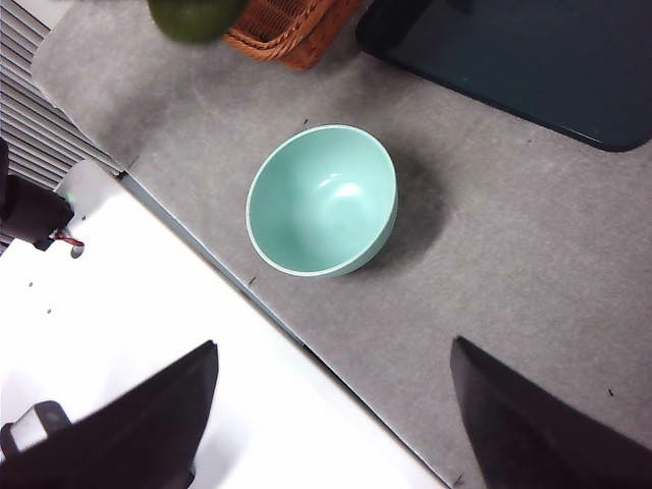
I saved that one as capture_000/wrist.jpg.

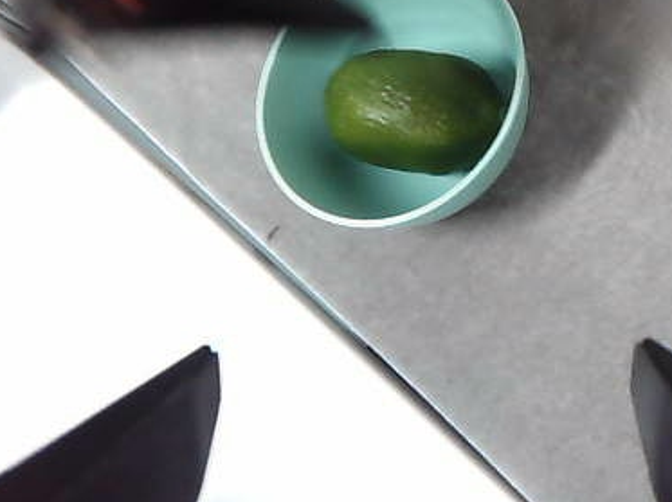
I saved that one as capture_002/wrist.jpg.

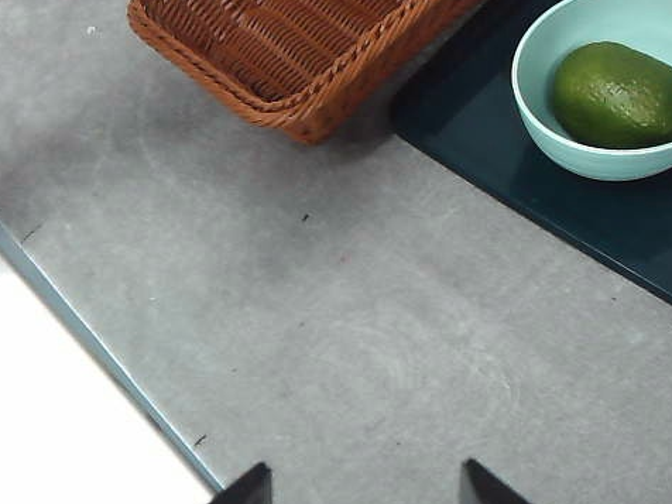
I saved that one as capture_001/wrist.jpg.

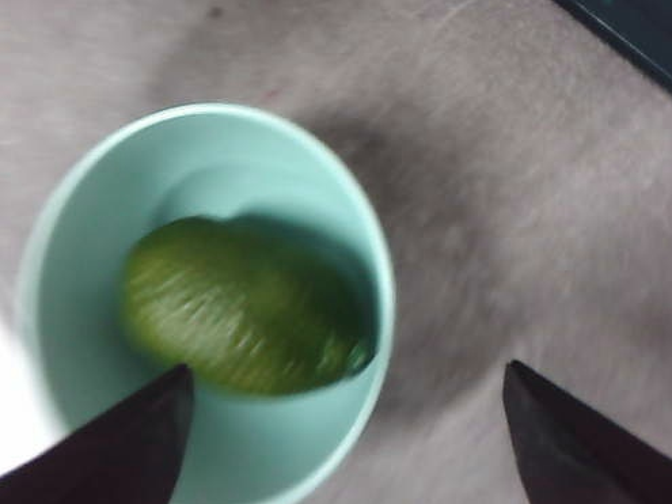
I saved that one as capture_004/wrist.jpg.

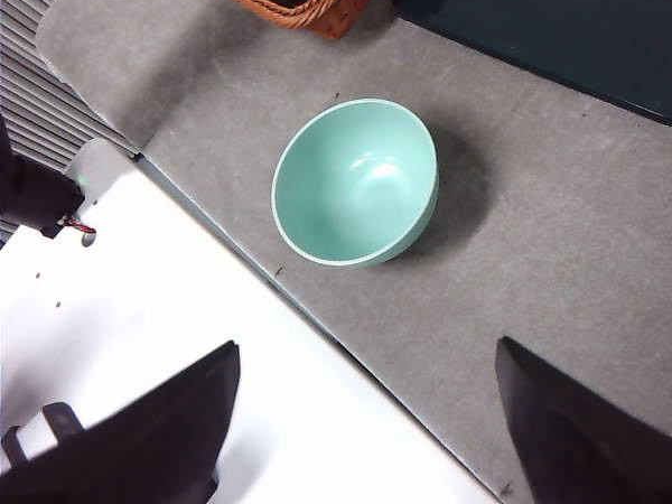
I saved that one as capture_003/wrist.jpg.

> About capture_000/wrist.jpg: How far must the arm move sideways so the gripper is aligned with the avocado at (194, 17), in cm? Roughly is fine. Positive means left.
+7
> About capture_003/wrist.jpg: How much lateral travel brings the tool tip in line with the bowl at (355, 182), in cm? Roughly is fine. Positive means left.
+1
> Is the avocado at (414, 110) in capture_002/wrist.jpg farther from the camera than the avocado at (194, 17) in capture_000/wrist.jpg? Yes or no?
yes
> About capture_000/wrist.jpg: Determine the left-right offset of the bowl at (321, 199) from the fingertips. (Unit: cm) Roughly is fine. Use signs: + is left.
+1
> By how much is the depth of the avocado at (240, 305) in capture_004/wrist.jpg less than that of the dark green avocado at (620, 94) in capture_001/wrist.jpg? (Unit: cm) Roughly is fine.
16
